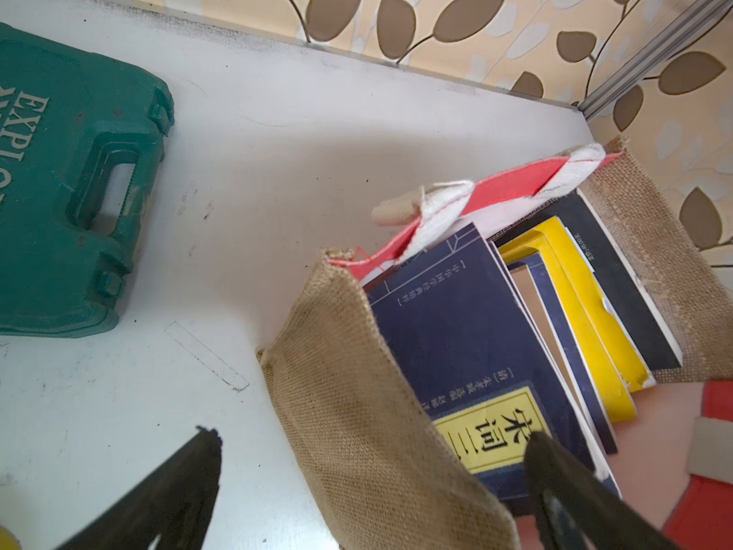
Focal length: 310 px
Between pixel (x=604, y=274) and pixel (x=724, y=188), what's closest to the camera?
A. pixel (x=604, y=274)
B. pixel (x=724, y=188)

A

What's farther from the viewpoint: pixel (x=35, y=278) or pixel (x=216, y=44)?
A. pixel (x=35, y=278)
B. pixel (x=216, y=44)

B

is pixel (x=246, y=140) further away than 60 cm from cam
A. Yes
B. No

B

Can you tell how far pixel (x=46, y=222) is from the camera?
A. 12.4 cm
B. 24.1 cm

B

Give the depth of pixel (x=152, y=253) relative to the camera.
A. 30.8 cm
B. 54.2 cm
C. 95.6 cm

A

